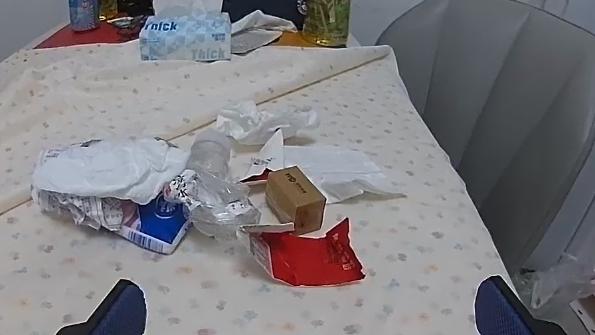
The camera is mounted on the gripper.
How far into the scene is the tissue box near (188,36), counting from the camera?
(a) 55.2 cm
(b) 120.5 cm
(a) 55.2 cm
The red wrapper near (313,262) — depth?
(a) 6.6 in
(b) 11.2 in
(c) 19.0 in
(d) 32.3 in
(b) 11.2 in
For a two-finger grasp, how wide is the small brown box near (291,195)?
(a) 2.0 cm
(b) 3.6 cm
(b) 3.6 cm
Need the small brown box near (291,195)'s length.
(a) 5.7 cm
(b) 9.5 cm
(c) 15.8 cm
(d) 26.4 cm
(a) 5.7 cm
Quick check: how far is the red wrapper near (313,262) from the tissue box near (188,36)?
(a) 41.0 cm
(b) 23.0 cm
(a) 41.0 cm
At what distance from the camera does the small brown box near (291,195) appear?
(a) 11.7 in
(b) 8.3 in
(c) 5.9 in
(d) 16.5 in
(a) 11.7 in
